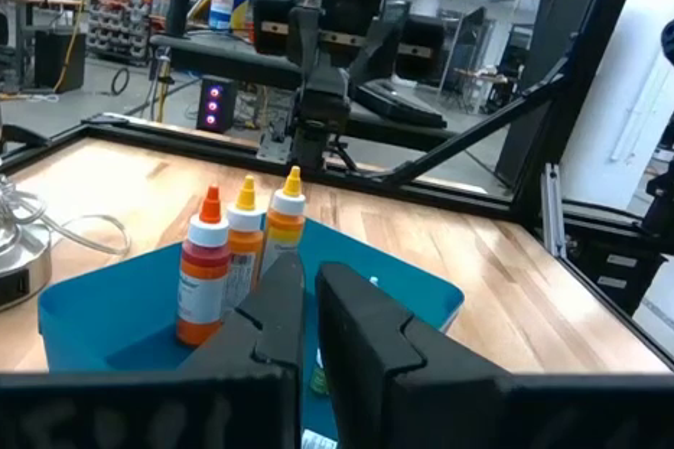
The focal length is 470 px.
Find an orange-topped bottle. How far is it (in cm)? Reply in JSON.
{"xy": [205, 251], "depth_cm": 33.1}
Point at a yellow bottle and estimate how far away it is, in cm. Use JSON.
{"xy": [286, 220], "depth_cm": 39.1}
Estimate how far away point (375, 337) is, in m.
0.069
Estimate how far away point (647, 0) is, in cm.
316.2
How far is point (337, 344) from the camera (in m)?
0.084
